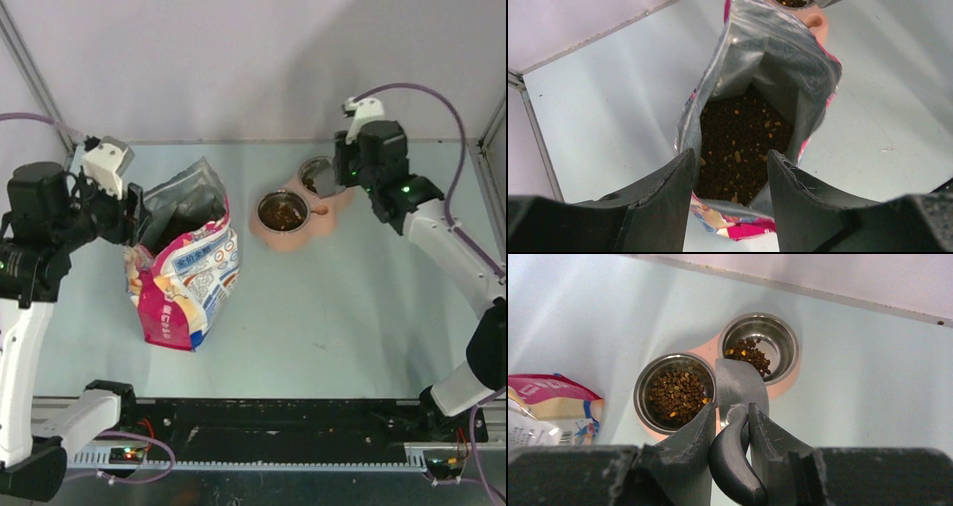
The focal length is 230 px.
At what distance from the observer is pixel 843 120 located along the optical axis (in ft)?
1.65

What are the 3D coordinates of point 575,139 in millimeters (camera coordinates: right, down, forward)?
(-359, 28, 513)

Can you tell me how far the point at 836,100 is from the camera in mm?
515

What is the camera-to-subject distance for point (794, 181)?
91mm

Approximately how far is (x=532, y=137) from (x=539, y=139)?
0.02m

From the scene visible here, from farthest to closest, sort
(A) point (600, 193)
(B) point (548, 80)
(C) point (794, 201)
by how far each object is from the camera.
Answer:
(B) point (548, 80) > (A) point (600, 193) > (C) point (794, 201)

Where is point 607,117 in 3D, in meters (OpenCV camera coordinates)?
(-0.291, -0.020, 0.524)

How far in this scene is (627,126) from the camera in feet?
1.69

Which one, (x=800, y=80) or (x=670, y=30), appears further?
(x=670, y=30)

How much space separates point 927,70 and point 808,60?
0.48 m

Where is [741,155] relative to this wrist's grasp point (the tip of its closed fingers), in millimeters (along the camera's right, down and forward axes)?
(19, 34, 255)

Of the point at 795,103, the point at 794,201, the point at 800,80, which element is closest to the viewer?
the point at 794,201

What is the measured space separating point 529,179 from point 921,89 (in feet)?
2.92

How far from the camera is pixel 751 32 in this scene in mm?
256

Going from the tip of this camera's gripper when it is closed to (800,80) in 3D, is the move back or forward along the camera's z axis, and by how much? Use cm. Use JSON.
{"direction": "forward", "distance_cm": 13.1}

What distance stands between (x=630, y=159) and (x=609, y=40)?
326 millimetres

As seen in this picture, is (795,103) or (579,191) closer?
(795,103)

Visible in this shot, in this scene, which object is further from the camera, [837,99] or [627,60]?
[627,60]

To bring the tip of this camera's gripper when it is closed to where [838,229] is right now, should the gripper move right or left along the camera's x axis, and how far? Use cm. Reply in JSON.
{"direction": "right", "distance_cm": 2.7}

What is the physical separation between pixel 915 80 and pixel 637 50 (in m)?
0.68

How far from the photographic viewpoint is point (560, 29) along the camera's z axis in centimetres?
53.7

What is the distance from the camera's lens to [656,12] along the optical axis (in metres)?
0.60

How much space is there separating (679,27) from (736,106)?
31.6 centimetres

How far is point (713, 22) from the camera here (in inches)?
23.04

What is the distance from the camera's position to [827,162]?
18.85 inches

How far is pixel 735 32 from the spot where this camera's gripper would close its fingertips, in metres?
0.17

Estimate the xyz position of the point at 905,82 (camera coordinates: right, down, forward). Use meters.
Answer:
(0.405, -0.102, 0.521)
